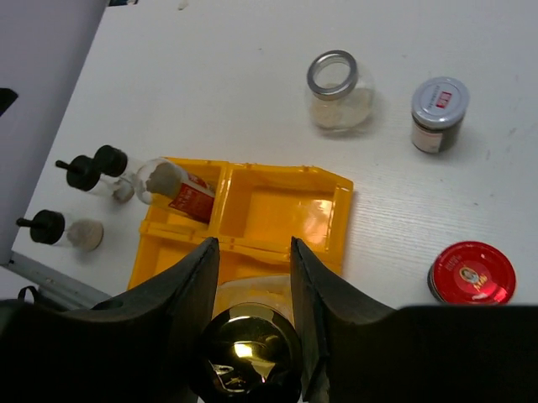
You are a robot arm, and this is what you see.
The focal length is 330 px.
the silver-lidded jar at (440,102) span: 10.3 cm
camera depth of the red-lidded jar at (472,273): 30.0 cm
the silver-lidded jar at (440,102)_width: 6.0 cm
